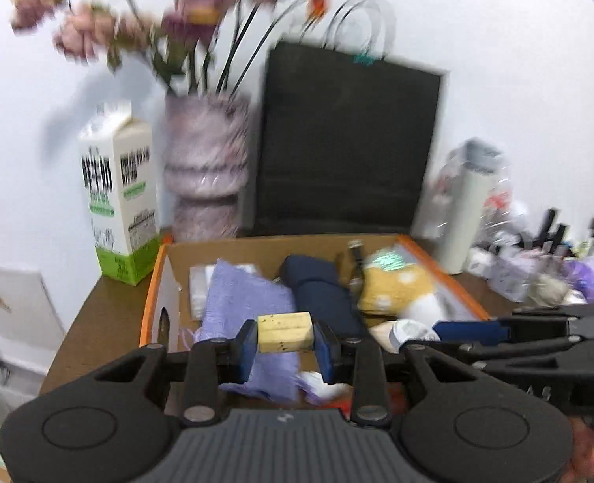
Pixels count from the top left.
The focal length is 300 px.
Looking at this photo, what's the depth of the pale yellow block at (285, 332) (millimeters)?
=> Depth: 150 mm.
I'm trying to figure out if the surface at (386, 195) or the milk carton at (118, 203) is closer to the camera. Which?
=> Going with the milk carton at (118, 203).
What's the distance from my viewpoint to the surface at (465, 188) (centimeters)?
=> Estimated at 41.9 cm.
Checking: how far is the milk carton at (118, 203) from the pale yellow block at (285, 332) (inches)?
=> I'd say 10.4 in.
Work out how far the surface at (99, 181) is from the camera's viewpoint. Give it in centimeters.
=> 28.6 cm or so.
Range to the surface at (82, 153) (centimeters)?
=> It's 27.5 cm away.
